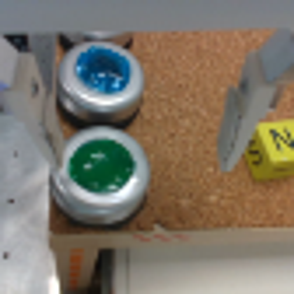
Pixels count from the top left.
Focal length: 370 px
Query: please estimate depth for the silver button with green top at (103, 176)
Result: 24.1 cm
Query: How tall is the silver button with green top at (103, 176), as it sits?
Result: 4.2 cm
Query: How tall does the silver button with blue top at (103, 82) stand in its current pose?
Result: 4.6 cm
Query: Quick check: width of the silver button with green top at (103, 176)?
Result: 6.3 cm
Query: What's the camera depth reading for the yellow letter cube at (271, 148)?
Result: 28.3 cm
